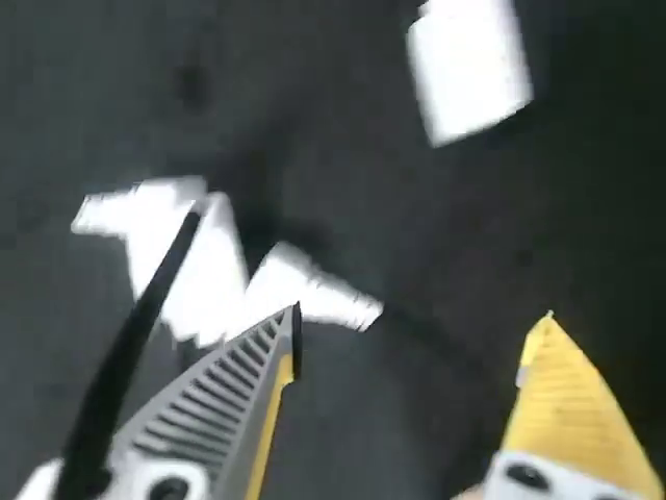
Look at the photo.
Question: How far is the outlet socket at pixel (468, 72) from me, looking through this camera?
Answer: 7.6 in.

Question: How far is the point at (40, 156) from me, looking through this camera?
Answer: 9.4 in.

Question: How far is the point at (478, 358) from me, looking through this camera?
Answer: 9.1 in.

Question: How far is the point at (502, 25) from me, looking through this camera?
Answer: 7.8 in.

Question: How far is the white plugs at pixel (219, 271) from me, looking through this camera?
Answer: 8.9 in.

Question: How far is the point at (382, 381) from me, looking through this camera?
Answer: 9.5 in.

